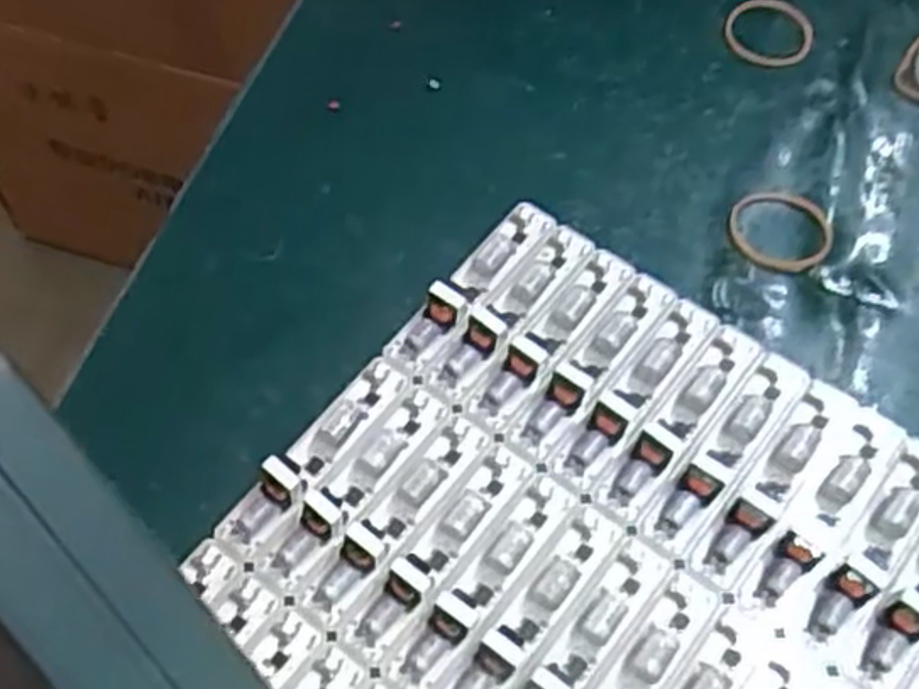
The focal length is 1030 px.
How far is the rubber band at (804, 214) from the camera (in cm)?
32.8
